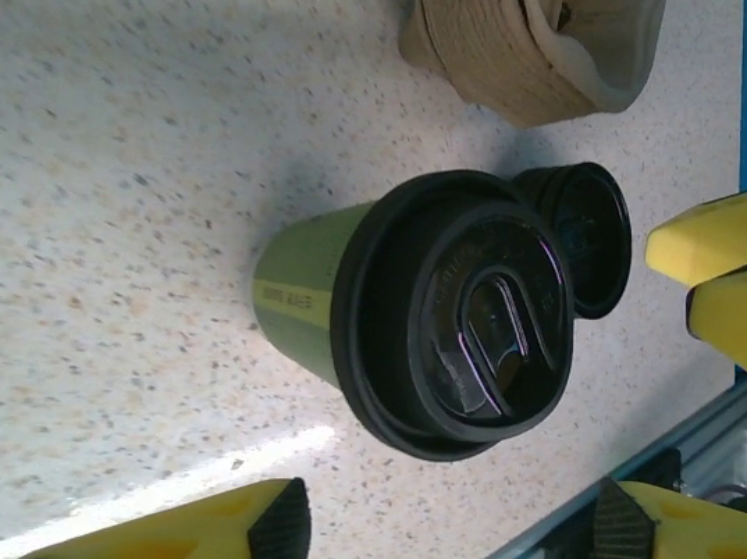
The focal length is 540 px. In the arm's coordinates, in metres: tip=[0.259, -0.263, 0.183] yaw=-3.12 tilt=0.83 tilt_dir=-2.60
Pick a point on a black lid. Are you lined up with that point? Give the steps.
Black lid: at (465, 305)
Spot straight below the gripper: (163, 360)
Error right in the image ≈ 0.044 m
Error up in the image ≈ 0.029 m
Image right, in the arm's axes = (cos(yaw), sin(yaw)) = (cos(-3.12), sin(-3.12)) = (-1.000, -0.022)
Image up, in the arm's axes = (-sin(yaw), cos(yaw)) = (0.022, -1.000)
Move = error right * image right + error up * image up = 0.044 * (-1.000, -0.022) + 0.029 * (0.022, -1.000) = (-0.043, -0.030) m
Target = tip + move = (0.259, -0.263) + (-0.043, -0.030) = (0.216, -0.293) m
Distance to move = sqrt((-0.043)^2 + (-0.030)^2) = 0.052 m
Lined up (within 0.02 m)? 0.052 >= 0.02, so no
